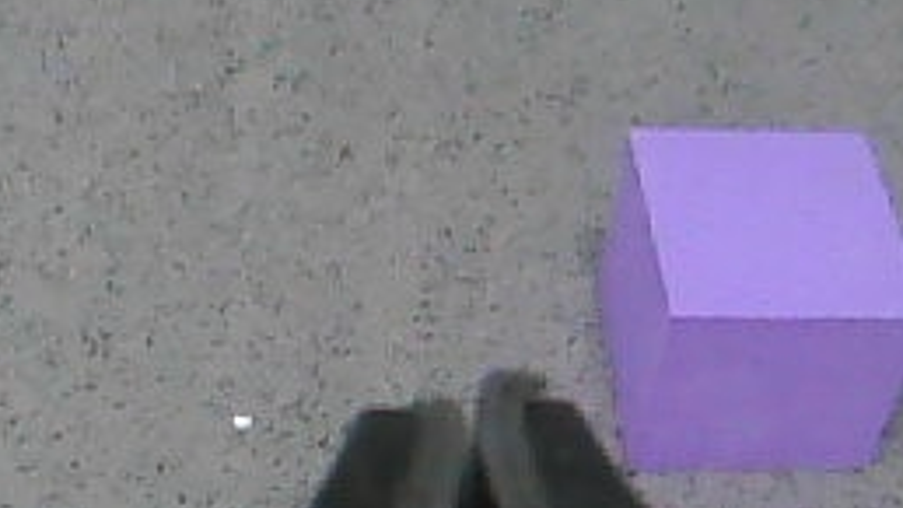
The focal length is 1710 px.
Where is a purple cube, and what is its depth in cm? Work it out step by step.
Location: (761, 285)
Edge pixels: (766, 131), (766, 467)
Span in the image = 467 - 131 = 336 px
Real span ≈ 8.2 cm
Depth = focal length · real span / span in the image = 1710 · 8.2 / 336 = 41.7 cm
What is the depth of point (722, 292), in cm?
38.8
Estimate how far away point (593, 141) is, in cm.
50.8
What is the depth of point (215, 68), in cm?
51.7
